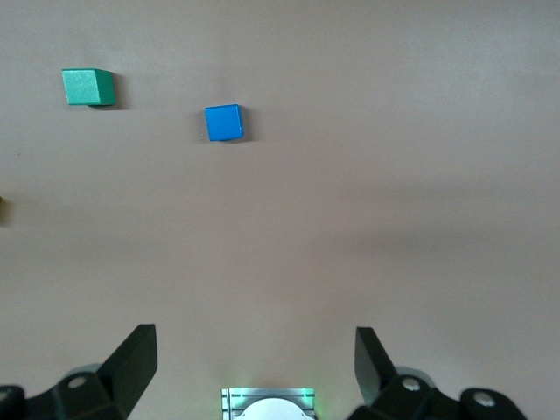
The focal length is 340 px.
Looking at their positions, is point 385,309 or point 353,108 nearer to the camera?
point 353,108

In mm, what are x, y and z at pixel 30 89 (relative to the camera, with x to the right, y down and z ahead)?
(-403, -195, 536)

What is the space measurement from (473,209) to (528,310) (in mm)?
253

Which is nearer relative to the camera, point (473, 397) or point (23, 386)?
point (473, 397)

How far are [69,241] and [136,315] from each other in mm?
184

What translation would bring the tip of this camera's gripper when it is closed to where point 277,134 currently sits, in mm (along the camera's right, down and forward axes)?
(3, -187, 398)

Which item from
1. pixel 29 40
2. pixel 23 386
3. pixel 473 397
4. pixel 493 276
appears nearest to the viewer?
pixel 473 397

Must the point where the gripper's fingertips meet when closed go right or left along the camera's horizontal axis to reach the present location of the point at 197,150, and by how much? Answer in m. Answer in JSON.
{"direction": "left", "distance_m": 0.131}

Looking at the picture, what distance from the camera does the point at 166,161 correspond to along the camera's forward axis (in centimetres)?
57.1

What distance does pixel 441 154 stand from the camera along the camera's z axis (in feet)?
1.89

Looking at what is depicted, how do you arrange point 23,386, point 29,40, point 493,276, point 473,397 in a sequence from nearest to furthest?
point 473,397 < point 29,40 < point 493,276 < point 23,386

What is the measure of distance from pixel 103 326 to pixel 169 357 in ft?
0.47

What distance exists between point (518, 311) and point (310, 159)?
0.52 metres

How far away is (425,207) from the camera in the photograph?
1.974 feet

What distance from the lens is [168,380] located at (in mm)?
699

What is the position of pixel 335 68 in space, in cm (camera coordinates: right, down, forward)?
(8.4, -22.6, 53.4)

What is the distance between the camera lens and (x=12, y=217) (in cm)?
59.5

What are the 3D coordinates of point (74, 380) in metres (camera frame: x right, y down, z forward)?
(-0.066, 0.054, 0.106)

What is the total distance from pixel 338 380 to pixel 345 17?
2.223 feet

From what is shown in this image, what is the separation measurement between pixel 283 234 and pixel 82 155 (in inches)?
14.46

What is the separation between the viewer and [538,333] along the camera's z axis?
68.0 centimetres

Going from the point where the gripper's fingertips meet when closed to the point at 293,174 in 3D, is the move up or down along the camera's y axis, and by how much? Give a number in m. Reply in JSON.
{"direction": "up", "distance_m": 0.123}

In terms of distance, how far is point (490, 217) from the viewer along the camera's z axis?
609 millimetres

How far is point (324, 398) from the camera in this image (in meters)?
0.72

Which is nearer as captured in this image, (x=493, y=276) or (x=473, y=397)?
(x=473, y=397)

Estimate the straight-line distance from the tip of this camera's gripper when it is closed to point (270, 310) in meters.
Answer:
0.51

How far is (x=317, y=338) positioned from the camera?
67.5cm
